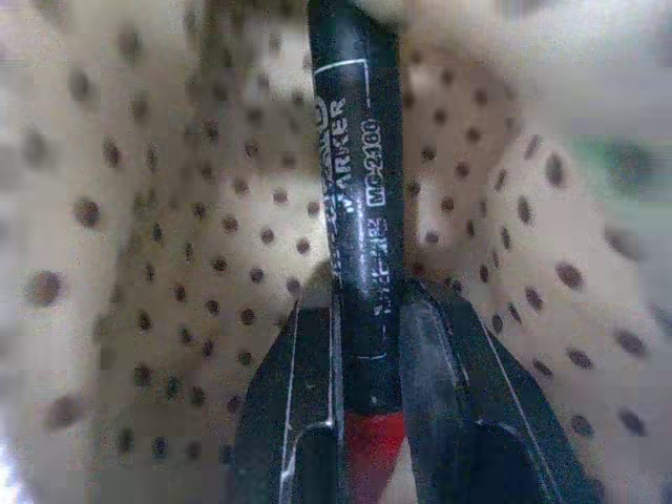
How far away from the viewer does the black marker at (357, 189) sit (centimeters)? Round it. Answer in JSON.
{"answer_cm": 9}
Need depth of pixel (297, 71) from the camera. Use centimeters. Round it. Answer in JSON.
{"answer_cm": 11}
Let me know the depth of pixel (511, 452). Use centimeters. Round it. Answer in JSON.
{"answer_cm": 6}
What's the range from the camera to pixel (609, 456) (centimeters)? Round it. Answer in JSON.
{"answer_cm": 7}
dist pixel (297, 71) to the black marker at (357, 189) (centimeters)? Round it. Answer in JSON.
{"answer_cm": 4}
Depth comparison between pixel (599, 406) and pixel (189, 350): which is farther? Answer in JSON.
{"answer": "pixel (189, 350)"}
